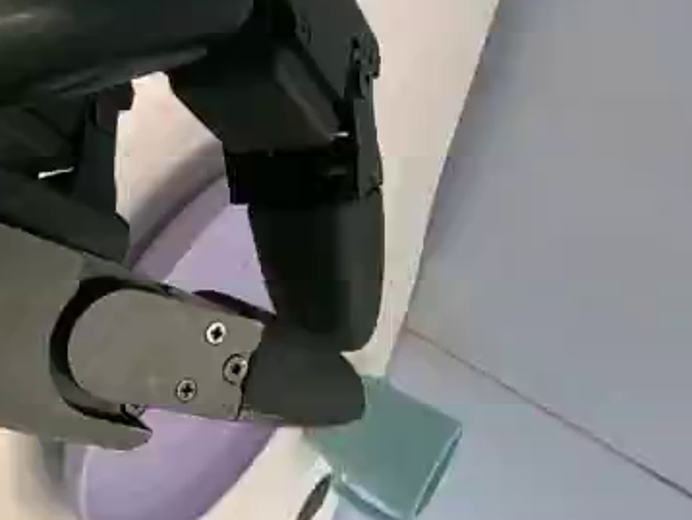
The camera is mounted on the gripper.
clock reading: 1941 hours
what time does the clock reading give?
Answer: it gives 1941 hours.
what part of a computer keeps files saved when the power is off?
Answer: the storage drive
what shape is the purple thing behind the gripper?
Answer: it looks round, with a curved edge.
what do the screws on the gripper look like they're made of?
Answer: they look like they're made of metal.
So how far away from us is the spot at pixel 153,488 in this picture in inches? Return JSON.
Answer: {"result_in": 14.1}
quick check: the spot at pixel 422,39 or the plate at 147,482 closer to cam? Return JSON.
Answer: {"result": "plate at 147,482"}
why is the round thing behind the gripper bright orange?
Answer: it isn't orange, it's a light purple.
